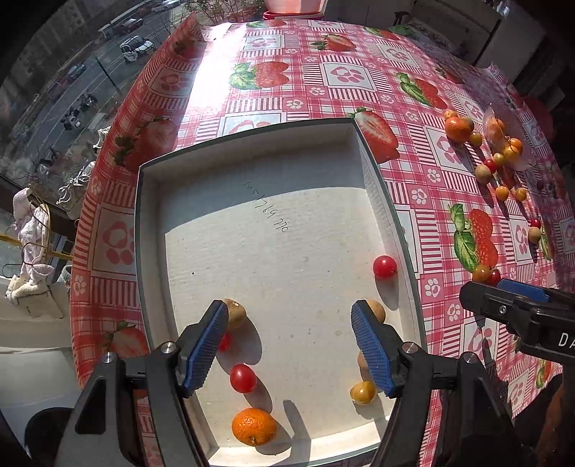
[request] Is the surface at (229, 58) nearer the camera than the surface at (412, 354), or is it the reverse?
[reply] The surface at (412, 354) is closer to the camera.
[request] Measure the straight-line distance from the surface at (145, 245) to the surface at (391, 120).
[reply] It comes to 30.1 cm.
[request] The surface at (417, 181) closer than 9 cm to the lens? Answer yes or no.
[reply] no
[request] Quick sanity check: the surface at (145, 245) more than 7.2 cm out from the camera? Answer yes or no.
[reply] yes
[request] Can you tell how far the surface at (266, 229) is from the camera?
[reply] 18.6 cm, roughly.
